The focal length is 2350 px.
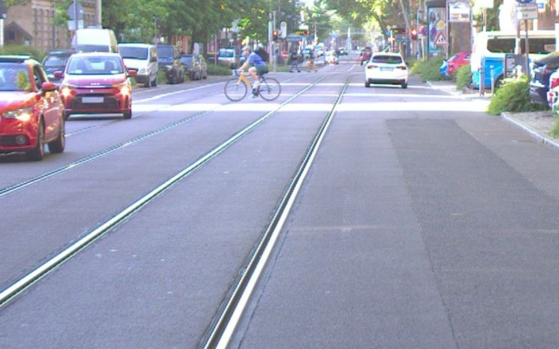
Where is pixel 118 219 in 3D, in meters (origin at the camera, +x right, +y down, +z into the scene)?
(-1.42, 0.40, 20.97)

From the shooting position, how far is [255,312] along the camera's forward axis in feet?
45.4

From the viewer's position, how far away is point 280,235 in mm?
19097

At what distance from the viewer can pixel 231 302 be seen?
46.3ft

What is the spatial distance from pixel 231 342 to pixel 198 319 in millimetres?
612

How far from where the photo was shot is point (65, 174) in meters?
28.4

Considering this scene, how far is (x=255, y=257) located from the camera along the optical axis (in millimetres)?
17096

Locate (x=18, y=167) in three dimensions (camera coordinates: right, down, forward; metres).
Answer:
(-3.27, -0.09, 29.67)

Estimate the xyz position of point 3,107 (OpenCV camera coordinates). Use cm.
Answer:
(-376, -92, 3214)

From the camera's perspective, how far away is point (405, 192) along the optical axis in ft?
80.9

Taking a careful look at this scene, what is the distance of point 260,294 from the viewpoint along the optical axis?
14953 mm

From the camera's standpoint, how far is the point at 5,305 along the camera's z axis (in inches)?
554

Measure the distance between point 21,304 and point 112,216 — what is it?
6806 mm

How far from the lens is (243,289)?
14.9 m
